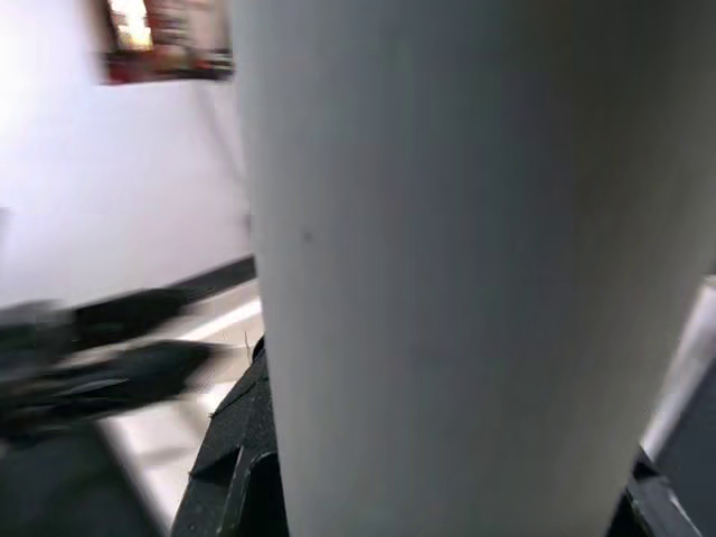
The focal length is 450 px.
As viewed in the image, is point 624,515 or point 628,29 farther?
point 624,515

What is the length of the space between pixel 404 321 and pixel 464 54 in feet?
0.092

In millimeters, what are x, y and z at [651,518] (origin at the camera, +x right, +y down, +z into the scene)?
(39, 34, 60)

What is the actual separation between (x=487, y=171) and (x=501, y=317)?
1.6 cm

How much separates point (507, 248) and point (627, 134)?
0.016m

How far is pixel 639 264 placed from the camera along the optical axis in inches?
1.95

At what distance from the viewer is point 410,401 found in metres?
0.055

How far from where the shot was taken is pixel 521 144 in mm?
45

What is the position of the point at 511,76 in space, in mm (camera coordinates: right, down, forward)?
(15, -18, 44)

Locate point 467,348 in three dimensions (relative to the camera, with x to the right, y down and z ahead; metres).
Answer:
(0.012, 0.010, 0.051)

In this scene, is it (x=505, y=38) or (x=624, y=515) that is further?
(x=624, y=515)

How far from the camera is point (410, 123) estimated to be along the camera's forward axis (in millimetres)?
46

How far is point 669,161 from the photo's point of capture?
0.047 metres

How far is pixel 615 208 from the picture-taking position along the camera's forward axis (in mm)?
47

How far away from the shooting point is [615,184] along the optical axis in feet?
0.152

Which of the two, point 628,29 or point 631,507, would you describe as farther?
point 631,507

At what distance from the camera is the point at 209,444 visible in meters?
0.067

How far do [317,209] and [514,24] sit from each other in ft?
0.087

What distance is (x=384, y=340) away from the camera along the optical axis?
5.3cm

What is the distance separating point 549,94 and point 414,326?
0.027 meters
